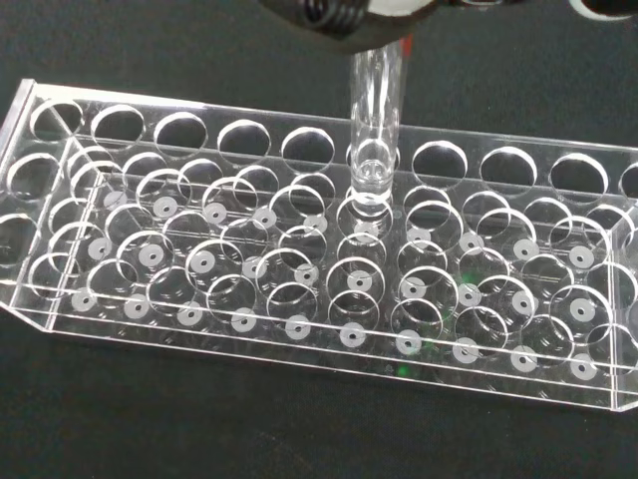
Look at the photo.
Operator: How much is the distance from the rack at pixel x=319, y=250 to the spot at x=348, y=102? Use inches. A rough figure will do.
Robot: 3 in
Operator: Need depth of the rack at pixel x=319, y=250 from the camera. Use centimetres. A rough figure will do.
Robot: 28 cm
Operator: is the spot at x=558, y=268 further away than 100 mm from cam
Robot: Yes
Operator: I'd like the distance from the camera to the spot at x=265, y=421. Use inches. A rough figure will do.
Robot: 10 in
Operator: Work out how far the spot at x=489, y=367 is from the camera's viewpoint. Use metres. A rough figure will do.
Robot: 0.26 m
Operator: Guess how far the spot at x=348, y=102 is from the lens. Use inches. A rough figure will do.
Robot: 12 in
